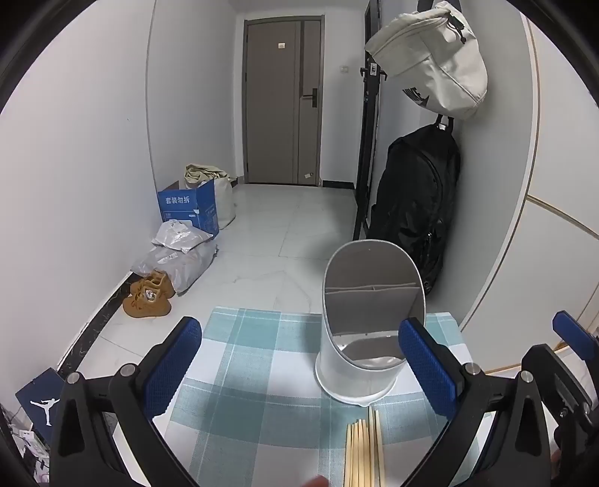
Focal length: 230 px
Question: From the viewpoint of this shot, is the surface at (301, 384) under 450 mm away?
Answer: yes

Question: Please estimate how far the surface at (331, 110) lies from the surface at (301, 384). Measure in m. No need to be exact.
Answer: Straight line: 2.43 m.

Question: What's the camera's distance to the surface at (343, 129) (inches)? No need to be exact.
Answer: I'd say 83 in.

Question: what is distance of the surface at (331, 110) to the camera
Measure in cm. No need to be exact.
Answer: The camera is 202 cm from the surface at (331, 110).

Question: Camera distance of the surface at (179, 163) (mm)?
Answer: About 1343 mm from the camera.

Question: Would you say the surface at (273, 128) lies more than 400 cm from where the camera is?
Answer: no

